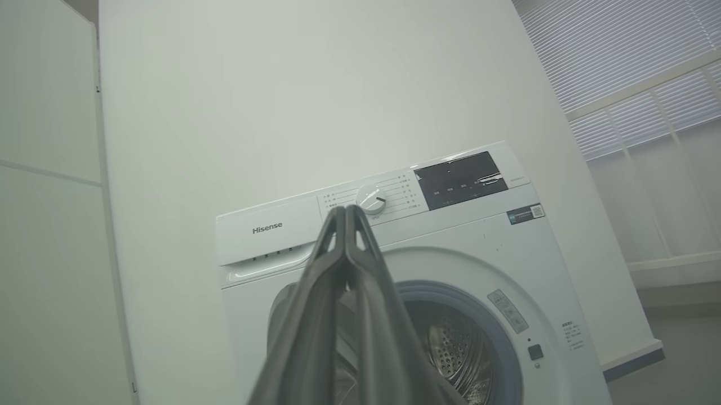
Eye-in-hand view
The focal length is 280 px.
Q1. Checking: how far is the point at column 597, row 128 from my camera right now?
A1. approx. 63.1 inches

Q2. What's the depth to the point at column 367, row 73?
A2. approx. 47.1 inches

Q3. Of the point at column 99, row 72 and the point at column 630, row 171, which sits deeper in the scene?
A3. the point at column 630, row 171

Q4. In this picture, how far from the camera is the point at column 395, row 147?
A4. approx. 44.8 inches

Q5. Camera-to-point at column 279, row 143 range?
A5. approx. 45.4 inches

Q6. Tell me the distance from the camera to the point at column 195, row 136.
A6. approx. 46.1 inches

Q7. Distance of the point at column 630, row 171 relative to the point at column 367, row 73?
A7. approx. 62.4 inches

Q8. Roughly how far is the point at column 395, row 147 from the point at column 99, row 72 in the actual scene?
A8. approx. 55.8 inches

